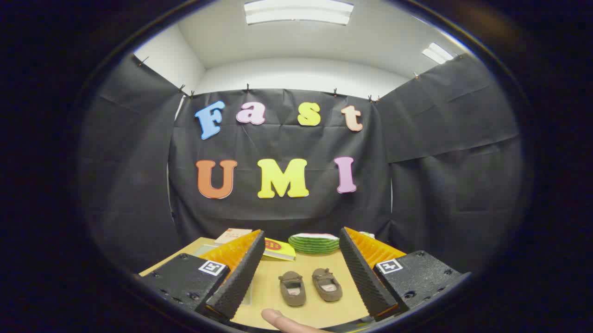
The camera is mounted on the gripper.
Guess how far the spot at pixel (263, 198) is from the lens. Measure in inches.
Looks like 40.3 in.
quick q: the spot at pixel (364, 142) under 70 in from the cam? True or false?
True
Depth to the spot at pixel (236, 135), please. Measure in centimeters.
About 107.8 cm from the camera.
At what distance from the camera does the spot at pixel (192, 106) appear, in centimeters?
About 107.7 cm from the camera.
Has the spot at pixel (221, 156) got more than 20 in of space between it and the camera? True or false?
True
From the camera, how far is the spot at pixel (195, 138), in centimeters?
That's 103.3 cm.
